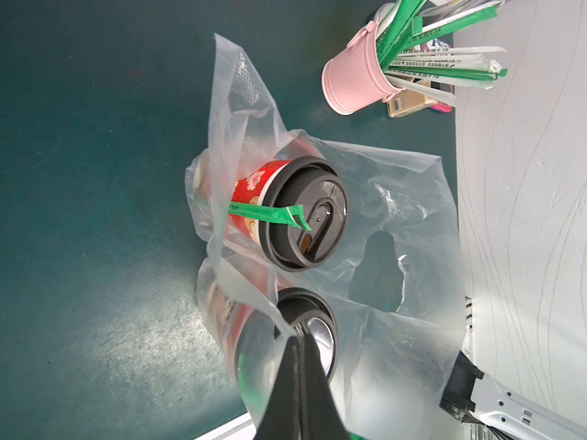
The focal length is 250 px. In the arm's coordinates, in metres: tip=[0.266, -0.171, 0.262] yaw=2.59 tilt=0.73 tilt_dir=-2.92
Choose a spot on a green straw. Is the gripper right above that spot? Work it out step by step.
Green straw: pixel (281, 216)
Where the gripper would land: (190, 261)
Offset right in the image ≈ 0.021 m
Offset up in the image ≈ 0.050 m
Image right, in the arm's axes = (cos(yaw), sin(yaw)) = (cos(2.59), sin(2.59)) = (-0.852, 0.524)
Image up, in the arm's axes = (-sin(yaw), cos(yaw)) = (-0.524, -0.852)
Move = offset right × image right + offset up × image up = 0.021 × (-0.852, 0.524) + 0.050 × (-0.524, -0.852) = (-0.044, -0.032) m
Target = tip + move = (0.266, -0.171) + (-0.044, -0.032) = (0.222, -0.203) m
Distance to move = √((-0.044)² + (-0.032)²) = 0.054 m
Lined up (within 0.02 m)? 0.054 ≥ 0.02, so no
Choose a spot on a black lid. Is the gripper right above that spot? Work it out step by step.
Black lid: pixel (306, 184)
Where the gripper would land: (190, 261)
Offset right in the image ≈ 0.042 m
Offset up in the image ≈ 0.071 m
Image right, in the arm's axes = (cos(yaw), sin(yaw)) = (cos(2.59), sin(2.59)) = (-0.852, 0.524)
Image up, in the arm's axes = (-sin(yaw), cos(yaw)) = (-0.524, -0.852)
Move = offset right × image right + offset up × image up = 0.042 × (-0.852, 0.524) + 0.071 × (-0.524, -0.852) = (-0.073, -0.038) m
Target = tip + move = (0.266, -0.171) + (-0.073, -0.038) = (0.193, -0.209) m
Distance to move = √((-0.073)² + (-0.038)²) = 0.082 m
Lined up (within 0.02 m)? 0.082 ≥ 0.02, so no
